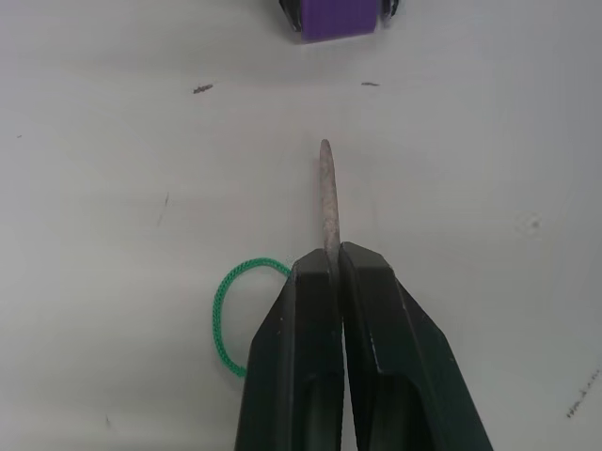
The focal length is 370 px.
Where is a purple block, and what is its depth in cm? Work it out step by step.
Location: (326, 19)
Edges: (302, 20), (376, 20)
Apparent span = 376 - 302 = 74 px
True span ≈ 2.8 cm
Distance = focal length * true span / apparent span = 370 * 2.8 / 74 = 14.0 cm
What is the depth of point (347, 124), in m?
0.129
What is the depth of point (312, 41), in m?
0.146
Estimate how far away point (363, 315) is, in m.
0.065
